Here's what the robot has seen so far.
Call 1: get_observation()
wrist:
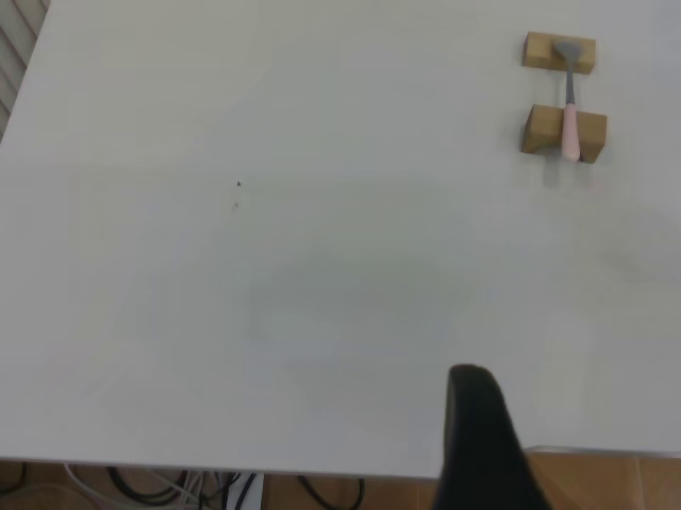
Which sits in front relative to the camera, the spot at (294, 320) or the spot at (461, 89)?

the spot at (294, 320)

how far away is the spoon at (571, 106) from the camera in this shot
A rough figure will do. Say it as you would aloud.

fifty-five centimetres

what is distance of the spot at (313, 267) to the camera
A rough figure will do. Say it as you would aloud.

fifty-three centimetres

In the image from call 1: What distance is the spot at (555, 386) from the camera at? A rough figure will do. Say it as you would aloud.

forty-eight centimetres

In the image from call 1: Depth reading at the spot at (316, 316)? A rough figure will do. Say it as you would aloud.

fifty-one centimetres

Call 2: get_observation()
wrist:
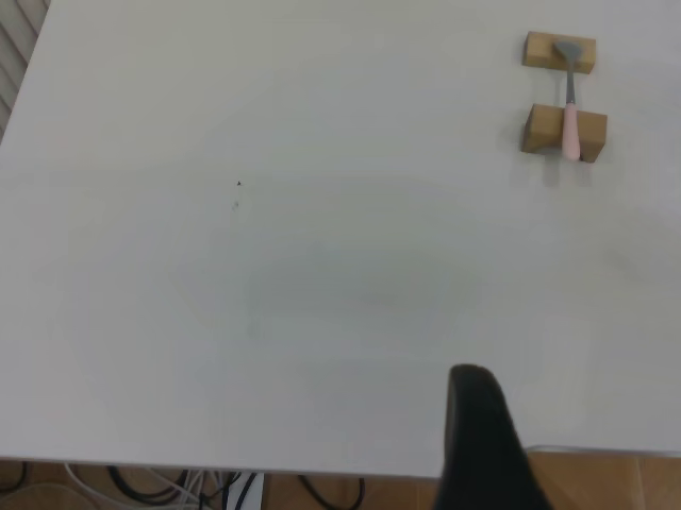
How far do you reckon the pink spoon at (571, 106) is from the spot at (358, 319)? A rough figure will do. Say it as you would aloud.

twenty-five centimetres

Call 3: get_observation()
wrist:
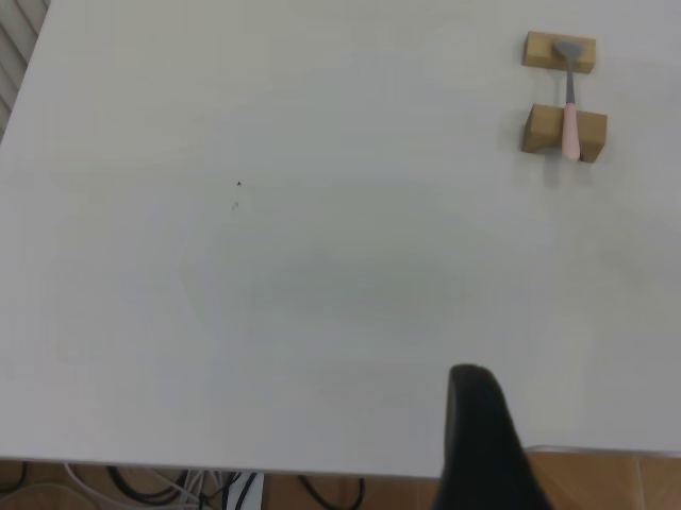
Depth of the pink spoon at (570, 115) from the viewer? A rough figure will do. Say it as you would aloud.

fifty-four centimetres

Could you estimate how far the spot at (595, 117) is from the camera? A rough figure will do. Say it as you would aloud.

fifty-four centimetres

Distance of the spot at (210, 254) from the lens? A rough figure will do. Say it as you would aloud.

fifty-four centimetres

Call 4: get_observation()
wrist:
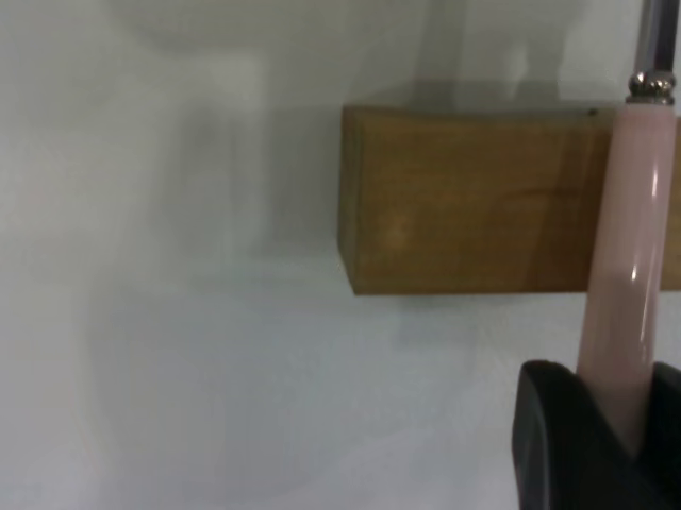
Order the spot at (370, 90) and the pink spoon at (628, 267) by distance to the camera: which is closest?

the pink spoon at (628, 267)

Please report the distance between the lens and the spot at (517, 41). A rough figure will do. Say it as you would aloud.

fourteen centimetres

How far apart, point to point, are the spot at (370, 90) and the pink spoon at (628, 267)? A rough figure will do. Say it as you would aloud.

seven centimetres

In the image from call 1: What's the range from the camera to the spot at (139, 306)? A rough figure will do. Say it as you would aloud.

fifty-two centimetres

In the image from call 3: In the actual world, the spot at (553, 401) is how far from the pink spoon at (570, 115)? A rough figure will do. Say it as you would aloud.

twenty-three centimetres

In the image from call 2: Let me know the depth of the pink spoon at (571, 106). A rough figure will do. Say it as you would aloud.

fifty-five centimetres

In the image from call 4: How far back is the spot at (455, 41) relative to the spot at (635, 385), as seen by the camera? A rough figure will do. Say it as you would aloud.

three centimetres

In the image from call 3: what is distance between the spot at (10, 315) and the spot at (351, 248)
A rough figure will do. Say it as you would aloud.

twenty-eight centimetres

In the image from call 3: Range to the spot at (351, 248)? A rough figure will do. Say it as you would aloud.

fifty-four centimetres

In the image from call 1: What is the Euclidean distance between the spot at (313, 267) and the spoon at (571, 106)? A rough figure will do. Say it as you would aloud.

twenty-five centimetres

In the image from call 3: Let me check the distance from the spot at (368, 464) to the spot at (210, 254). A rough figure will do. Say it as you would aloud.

twenty-one centimetres

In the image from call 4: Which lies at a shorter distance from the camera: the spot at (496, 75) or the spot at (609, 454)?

the spot at (609, 454)

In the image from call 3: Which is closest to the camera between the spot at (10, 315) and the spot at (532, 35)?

the spot at (10, 315)

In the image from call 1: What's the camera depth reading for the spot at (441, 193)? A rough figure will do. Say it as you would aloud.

fifty-six centimetres

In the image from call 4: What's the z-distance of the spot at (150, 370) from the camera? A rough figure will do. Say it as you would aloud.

sixteen centimetres

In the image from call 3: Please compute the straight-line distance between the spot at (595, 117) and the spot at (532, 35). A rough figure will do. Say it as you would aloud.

twelve centimetres

